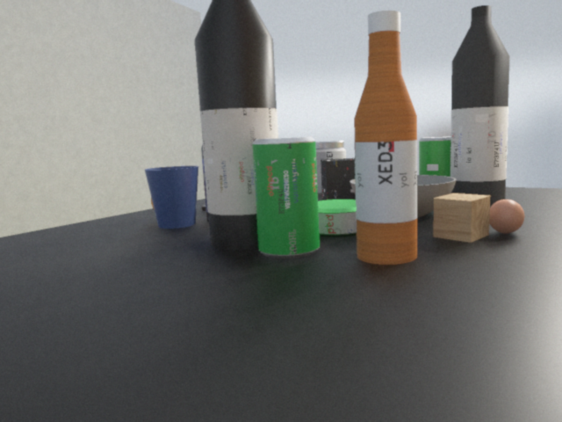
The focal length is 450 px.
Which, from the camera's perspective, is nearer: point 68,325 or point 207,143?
point 68,325

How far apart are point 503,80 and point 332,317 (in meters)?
0.55

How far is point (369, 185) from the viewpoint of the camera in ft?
1.36

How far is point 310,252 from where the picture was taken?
464 mm

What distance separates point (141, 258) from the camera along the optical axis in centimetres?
49.3

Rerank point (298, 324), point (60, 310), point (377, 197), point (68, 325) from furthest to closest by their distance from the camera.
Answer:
point (377, 197)
point (60, 310)
point (68, 325)
point (298, 324)

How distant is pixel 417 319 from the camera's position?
11.52 inches

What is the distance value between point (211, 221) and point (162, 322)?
21.6 cm

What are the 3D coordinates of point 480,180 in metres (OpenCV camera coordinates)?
(0.318, -0.048, 0.692)

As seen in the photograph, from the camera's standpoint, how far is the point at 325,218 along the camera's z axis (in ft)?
1.76

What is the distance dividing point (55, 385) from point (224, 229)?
0.28 meters

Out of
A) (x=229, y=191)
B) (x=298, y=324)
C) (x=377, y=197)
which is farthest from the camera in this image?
(x=229, y=191)

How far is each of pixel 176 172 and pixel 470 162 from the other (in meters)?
0.45

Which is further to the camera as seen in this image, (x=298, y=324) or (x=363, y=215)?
(x=363, y=215)

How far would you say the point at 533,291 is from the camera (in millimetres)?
328

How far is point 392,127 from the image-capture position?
397 millimetres

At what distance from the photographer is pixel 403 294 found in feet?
1.12

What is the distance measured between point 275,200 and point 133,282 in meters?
0.15

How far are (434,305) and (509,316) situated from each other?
5.0 cm

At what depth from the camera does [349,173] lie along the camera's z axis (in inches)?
28.93

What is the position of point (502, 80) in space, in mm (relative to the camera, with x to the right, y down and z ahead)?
(342, -201, 668)

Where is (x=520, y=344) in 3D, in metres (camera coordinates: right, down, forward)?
(0.138, 0.077, 0.250)
